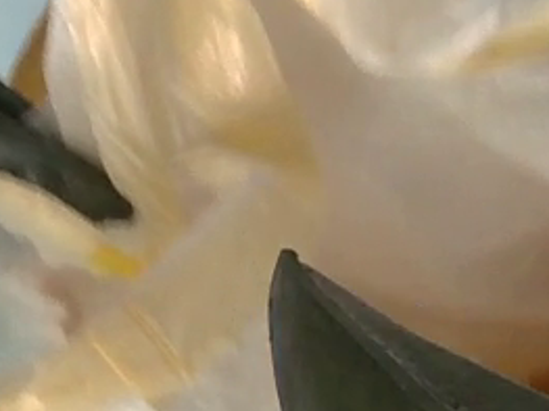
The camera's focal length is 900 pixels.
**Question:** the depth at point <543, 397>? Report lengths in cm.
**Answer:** 9.7 cm.

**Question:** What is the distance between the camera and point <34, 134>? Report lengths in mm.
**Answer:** 265 mm.

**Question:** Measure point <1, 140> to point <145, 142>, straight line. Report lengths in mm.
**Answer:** 43 mm.

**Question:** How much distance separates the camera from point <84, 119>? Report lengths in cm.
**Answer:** 26.3 cm.

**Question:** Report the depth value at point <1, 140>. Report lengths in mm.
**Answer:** 258 mm.

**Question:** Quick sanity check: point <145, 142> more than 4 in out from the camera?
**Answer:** Yes.

